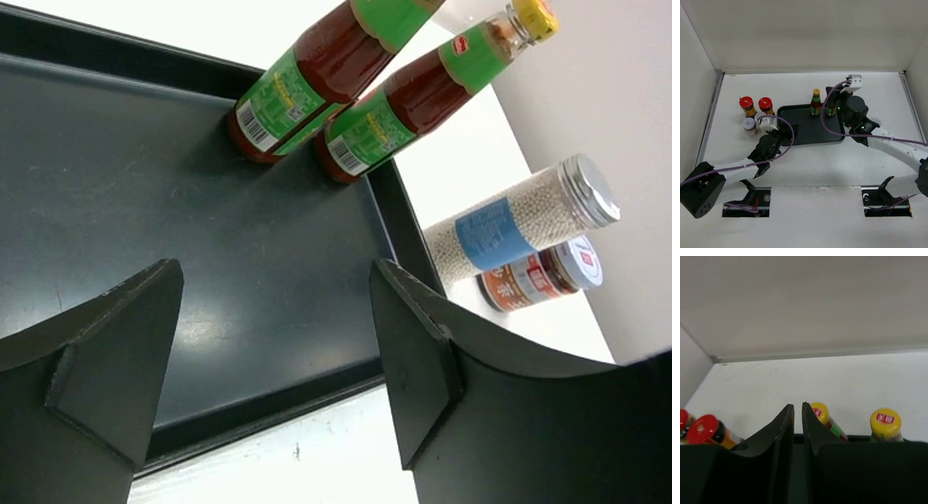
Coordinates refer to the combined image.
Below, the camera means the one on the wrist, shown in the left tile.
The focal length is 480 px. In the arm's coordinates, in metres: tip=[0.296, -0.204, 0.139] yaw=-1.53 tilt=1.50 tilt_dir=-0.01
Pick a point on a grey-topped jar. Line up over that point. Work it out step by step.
Grey-topped jar: at (526, 215)
Where the gripper would land: (120, 366)
Error right in the image ≈ 0.253 m
Error up in the image ≈ 0.139 m
Image right, in the arm's axes = (cos(yaw), sin(yaw)) = (cos(-1.53), sin(-1.53)) = (0.041, -0.999)
Image up, in the arm's axes = (-sin(yaw), cos(yaw)) = (0.999, 0.041)
Move = error right × image right + error up × image up = 0.253 × (0.041, -0.999) + 0.139 × (0.999, 0.041) = (0.149, -0.247) m
Target = tip + move = (0.296, -0.204) + (0.149, -0.247) = (0.445, -0.451) m
Distance to move = √(0.149² + (-0.247)²) = 0.288 m
Lined up before the move (within 0.02 m)? 0.288 ≥ 0.02, so no
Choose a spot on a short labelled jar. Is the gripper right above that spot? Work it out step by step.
Short labelled jar: at (543, 274)
Where the gripper would land: (120, 366)
Error right in the image ≈ 0.346 m
Error up in the image ≈ 0.132 m
Image right, in the arm's axes = (cos(yaw), sin(yaw)) = (cos(-1.53), sin(-1.53)) = (0.041, -0.999)
Image up, in the arm's axes = (-sin(yaw), cos(yaw)) = (0.999, 0.041)
Move = error right × image right + error up × image up = 0.346 × (0.041, -0.999) + 0.132 × (0.999, 0.041) = (0.146, -0.340) m
Target = tip + move = (0.296, -0.204) + (0.146, -0.340) = (0.442, -0.544) m
Distance to move = √(0.146² + (-0.340)²) = 0.370 m
Lined up (within 0.02 m)? 0.370 ≥ 0.02, so no
